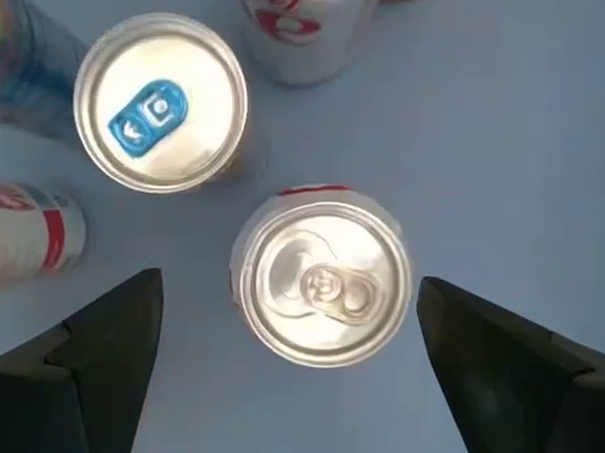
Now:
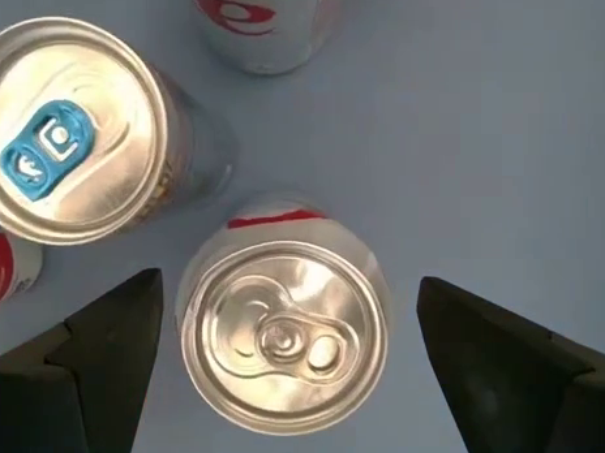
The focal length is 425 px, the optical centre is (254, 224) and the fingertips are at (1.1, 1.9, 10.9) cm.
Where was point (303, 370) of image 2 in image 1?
[339, 311]
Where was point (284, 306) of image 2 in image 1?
[326, 258]
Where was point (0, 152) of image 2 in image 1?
[111, 118]
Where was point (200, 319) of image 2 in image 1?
[255, 266]
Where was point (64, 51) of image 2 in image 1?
[167, 43]
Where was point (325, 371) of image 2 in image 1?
[357, 314]
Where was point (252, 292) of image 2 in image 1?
[299, 245]
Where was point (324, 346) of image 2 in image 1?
[357, 293]
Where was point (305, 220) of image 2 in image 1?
[343, 191]
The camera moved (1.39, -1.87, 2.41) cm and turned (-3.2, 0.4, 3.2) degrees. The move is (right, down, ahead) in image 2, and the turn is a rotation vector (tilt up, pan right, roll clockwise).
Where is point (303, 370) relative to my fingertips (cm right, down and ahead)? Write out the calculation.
Same point in image 1: (339, 311)
Lens distortion: small
With the camera's turn undone = (339, 311) rotated by (3.2, -0.4, -3.2) degrees = (339, 282)
Shift in y = 282 - 370 = -88 px
Pixels from centre = 282 - 224 = 58 px
Depth = (focal length × move down - pixels from centre × move ahead) / shift = (425 × (-1.87) - 58 × 2.41) / (-88) = (-794.75 - 139.78) / (-88) = -934.53 / (-88) = 10.6 cm
Right of the camera = (x - centre x) × depth / focal length = (303 - 254) × 10.6 / 425 = 1.2 cm
Down from the camera = (y - centre y) × depth / focal length = (370 - 224) × 10.6 / 425 = 3.6 cm
Offset = (right, down, depth) - fingertips = (1.2, 3.6, 10.6) - (1.1, 1.9, 10.9) = (0.1, 1.7, -0.3) cm
Between the fingers? maybe
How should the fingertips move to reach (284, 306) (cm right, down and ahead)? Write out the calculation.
Same point in image 1: (326, 258)
Lens distortion: small
With the camera's turn undone = (326, 258) rotated by (3.2, -0.4, -3.2) degrees = (324, 230)
Shift in y = 230 - 306 = -76 px
Pixels from centre = 230 - 224 = 6 px
Depth = (focal length × move down - pixels from centre × move ahead) / shift = (425 × (-1.87) - 6 × 2.41) / (-76) = (-794.75 - 14.46) / (-76) = -809.21 / (-76) = 10.6 cm
Right of the camera = (x - centre x) × depth / focal length = (284 - 254) × 10.6 / 425 = 0.7 cm
Down from the camera = (y - centre y) × depth / focal length = (306 - 224) × 10.6 / 425 = 2.0 cm
Offset = (right, down, depth) - fingertips = (0.7, 2.0, 10.6) - (1.1, 1.9, 10.9) = (-0.4, 0.1, -0.3) cm
Between the fingers? yes
